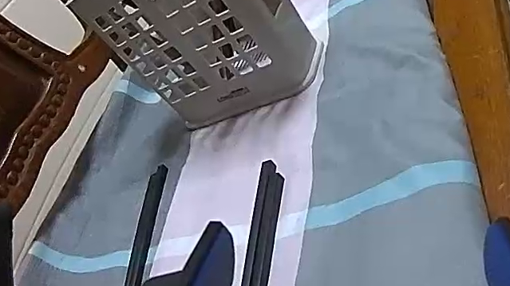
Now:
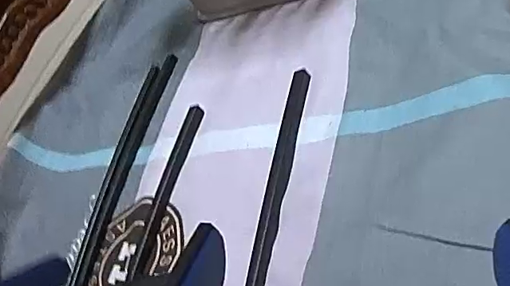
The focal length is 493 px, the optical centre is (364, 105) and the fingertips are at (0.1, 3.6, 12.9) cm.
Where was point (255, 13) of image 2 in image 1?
[234, 119]
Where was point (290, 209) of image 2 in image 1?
out of view
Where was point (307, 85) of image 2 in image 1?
[280, 186]
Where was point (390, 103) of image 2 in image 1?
[345, 197]
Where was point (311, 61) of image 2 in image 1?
[282, 162]
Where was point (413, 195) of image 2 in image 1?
[366, 277]
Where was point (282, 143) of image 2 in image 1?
[255, 239]
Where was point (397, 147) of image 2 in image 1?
[351, 237]
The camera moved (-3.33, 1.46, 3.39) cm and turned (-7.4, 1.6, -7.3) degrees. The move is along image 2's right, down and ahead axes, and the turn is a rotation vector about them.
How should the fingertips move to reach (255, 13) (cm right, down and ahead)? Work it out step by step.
Match in image 1: (234, 119)
Lens distortion: small
With the camera's turn undone = (234, 119) rotated by (7.4, -1.6, 7.3) degrees = (222, 37)
Shift in x = 222 - 255 = -33 px
Pixels from centre = 222 - 364 = -142 px
Depth = (focal length × move right - pixels from centre × move ahead) / shift = (493 × (-3.33) - (-142) × 3.39) / (-33) = (-1641.69 - (-481.38)) / (-33) = -1160.31 / (-33) = 35.2 cm
Right of the camera ≈ -8.0 cm
Down from the camera ≈ -6.8 cm
From the fingertips = (right, down, depth) - fingertips = (-8.0, -6.8, 35.2) - (0.1, 3.6, 12.9) = (-8.1, -10.4, 22.3) cm
Between the fingers? no
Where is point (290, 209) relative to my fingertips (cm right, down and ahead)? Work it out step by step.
Match in image 1: out of view, so can't triangulate
Depth by eye ≈ 21.5 cm
Right of the camera ≈ -3.3 cm
Down from the camera ≈ 4.7 cm
From the fingertips = (right, down, depth) - fingertips = (-3.3, 4.7, 21.5) - (0.1, 3.6, 12.9) = (-3.4, 1.1, 8.6) cm
Between the fingers? no
